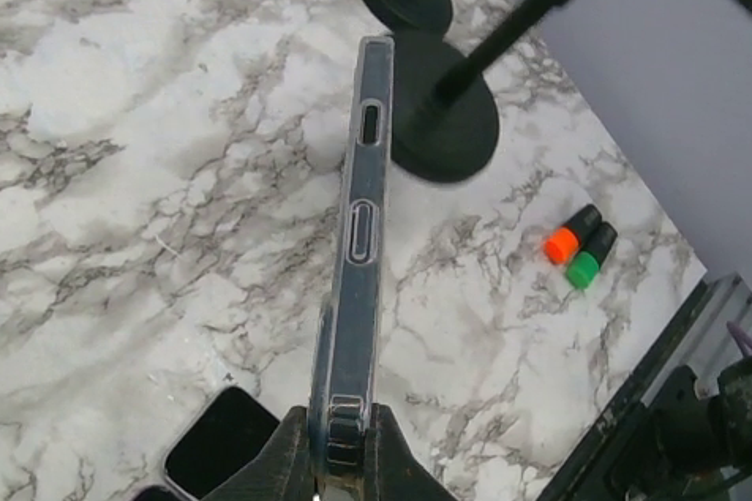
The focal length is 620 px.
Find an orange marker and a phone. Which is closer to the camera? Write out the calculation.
Orange marker: at (575, 231), depth ~ 61.0 cm
Phone: at (234, 427), depth ~ 36.8 cm
Depths: 36.8 < 61.0
Closer to the camera: phone
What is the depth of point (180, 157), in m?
0.427
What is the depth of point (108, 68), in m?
0.421
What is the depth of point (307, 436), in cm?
12.2
